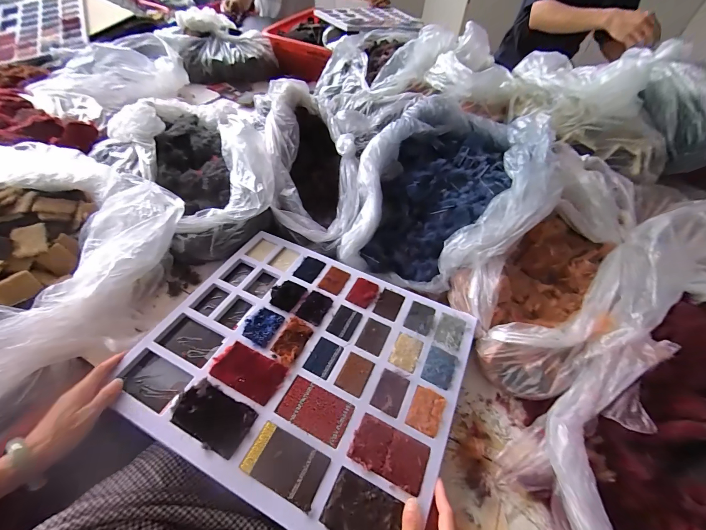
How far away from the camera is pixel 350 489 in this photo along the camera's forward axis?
33.1 cm

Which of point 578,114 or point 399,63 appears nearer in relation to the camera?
point 578,114

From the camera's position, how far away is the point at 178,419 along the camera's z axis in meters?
0.363

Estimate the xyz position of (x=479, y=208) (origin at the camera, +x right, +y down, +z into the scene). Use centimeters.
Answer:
(22.7, -10.1, 54.1)

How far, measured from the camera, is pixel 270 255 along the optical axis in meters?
0.557

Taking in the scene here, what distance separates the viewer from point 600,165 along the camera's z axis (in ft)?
2.074

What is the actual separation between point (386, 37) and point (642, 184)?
34.10 inches

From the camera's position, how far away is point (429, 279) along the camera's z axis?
0.556 meters

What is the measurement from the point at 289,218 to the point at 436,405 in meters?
0.411

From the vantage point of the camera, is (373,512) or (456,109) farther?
(456,109)

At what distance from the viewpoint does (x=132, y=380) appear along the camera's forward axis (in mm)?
403

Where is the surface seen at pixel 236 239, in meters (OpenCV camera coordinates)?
(-0.224, -0.048, 0.577)

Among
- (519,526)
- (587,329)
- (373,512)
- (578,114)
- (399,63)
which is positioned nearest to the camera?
(373,512)

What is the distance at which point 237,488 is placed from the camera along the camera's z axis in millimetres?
326

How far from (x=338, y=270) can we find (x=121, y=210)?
14.91 inches

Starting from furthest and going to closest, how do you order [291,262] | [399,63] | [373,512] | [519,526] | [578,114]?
[399,63] → [578,114] → [291,262] → [519,526] → [373,512]

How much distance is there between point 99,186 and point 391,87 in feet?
2.430

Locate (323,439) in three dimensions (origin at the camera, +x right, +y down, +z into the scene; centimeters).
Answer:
(-3.6, 21.0, 36.4)

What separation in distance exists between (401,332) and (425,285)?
0.124 meters

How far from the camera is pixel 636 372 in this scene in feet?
1.218

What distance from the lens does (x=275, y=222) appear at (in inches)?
24.47

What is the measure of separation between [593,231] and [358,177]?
0.445 m

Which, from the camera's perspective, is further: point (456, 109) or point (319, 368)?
point (456, 109)
